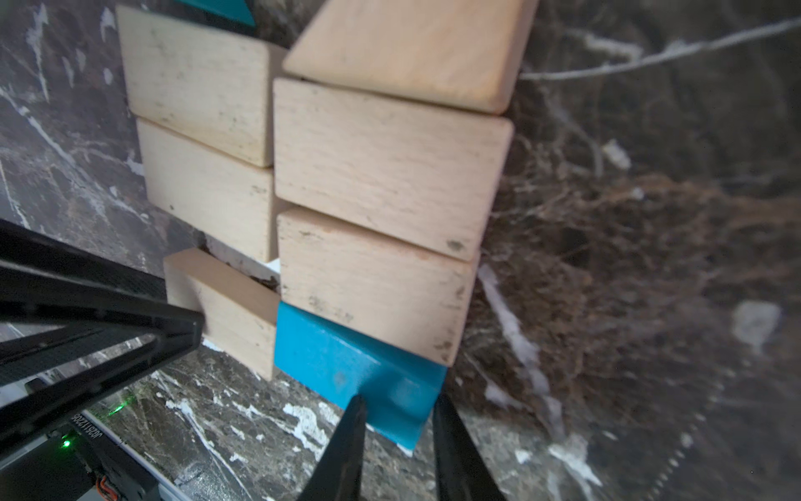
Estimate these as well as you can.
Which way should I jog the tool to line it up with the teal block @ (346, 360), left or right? Left for the teal block @ (346, 360).
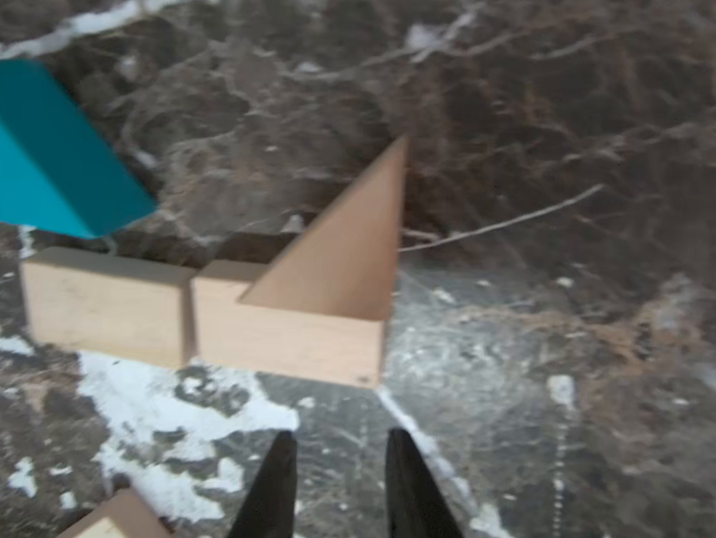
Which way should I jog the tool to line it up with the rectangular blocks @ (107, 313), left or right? Left for the rectangular blocks @ (107, 313).
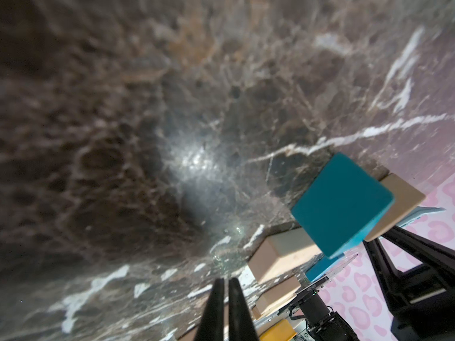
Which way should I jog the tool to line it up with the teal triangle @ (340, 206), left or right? Right for the teal triangle @ (340, 206).
